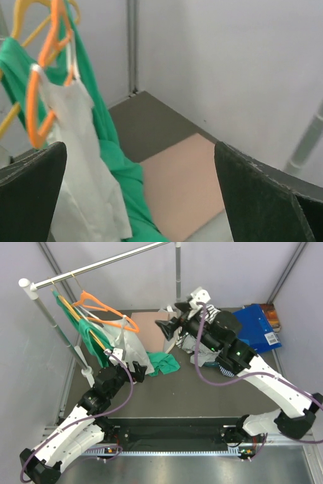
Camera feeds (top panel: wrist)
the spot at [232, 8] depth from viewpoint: 57.6 cm
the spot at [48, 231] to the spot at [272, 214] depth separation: 3.3 cm
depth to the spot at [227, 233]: 58.2 cm
